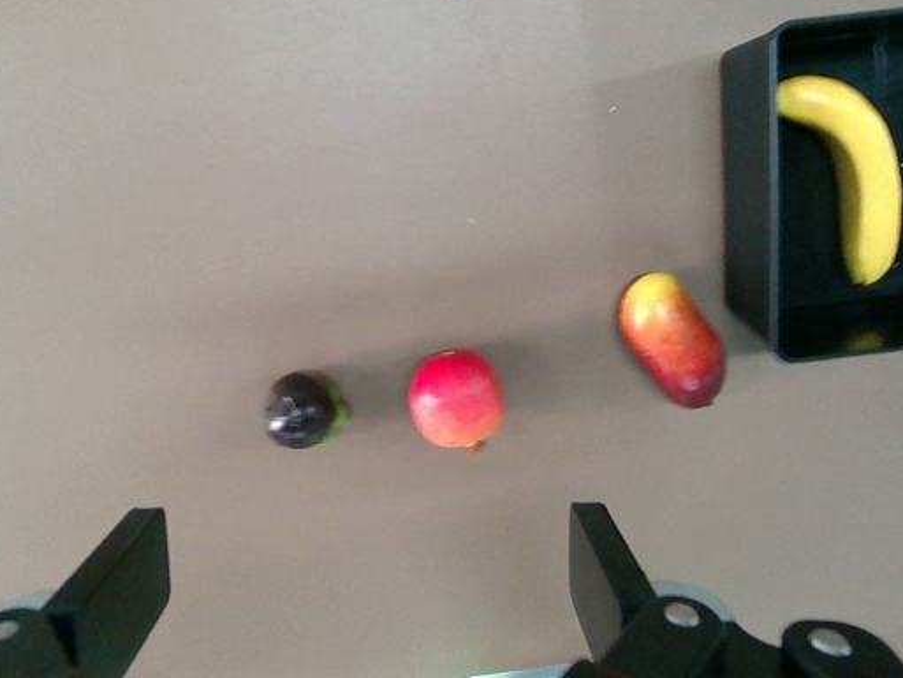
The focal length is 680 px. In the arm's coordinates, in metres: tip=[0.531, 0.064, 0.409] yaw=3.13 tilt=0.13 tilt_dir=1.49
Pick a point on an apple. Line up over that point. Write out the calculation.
Apple: pixel (455, 400)
Where the gripper would land: (407, 230)
Gap right in the image ≈ 0.036 m
Gap up in the image ≈ -0.126 m
Image right, in the arm's axes = (cos(yaw), sin(yaw)) = (cos(3.13), sin(3.13)) = (-1.000, 0.012)
Image up, in the arm's axes = (-sin(yaw), cos(yaw)) = (-0.012, -1.000)
Move = gap right × image right + gap up × image up = 0.036 × (-1.000, 0.012) + (-0.126) × (-0.012, -1.000) = (-0.034, 0.126) m
Goal = tip + move = (0.531, 0.064) + (-0.034, 0.126) = (0.497, 0.190) m
Length of the move = √((-0.034)² + 0.126²) = 0.131 m
Lined up before the move (within 0.02 m)? 0.131 ≥ 0.02, so no
